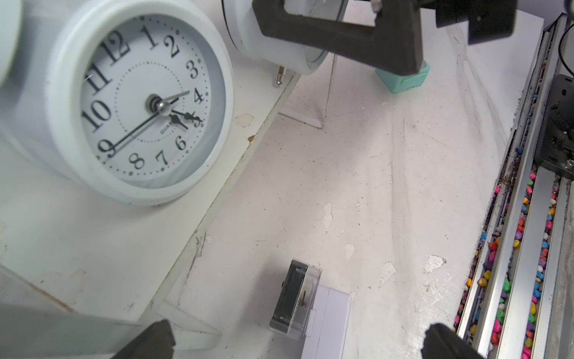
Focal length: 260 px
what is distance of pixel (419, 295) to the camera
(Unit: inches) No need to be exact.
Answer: Roughly 11in.
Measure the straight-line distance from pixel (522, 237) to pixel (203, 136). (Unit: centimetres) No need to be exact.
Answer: They're about 38cm apart.
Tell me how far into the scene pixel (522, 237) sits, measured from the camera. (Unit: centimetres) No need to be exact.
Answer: Depth: 30cm.
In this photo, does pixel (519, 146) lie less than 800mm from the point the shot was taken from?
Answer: yes
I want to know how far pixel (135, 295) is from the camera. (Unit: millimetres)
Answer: 125mm, roughly.
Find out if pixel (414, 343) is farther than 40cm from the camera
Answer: no
